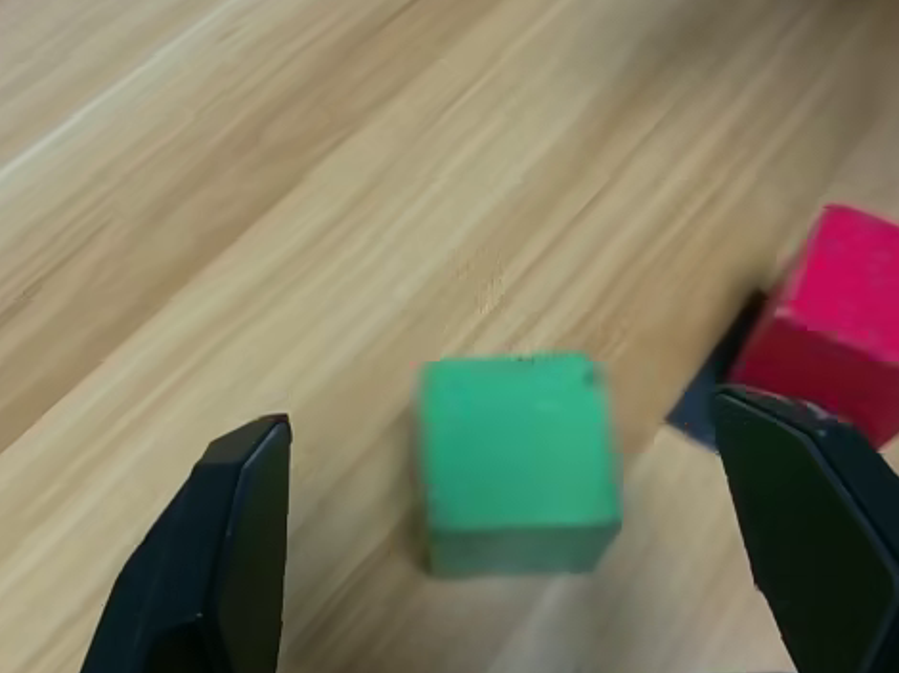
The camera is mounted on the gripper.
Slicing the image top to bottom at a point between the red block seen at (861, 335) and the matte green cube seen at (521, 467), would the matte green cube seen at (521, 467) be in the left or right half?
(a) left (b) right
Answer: a
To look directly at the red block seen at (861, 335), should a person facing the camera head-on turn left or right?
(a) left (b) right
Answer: a
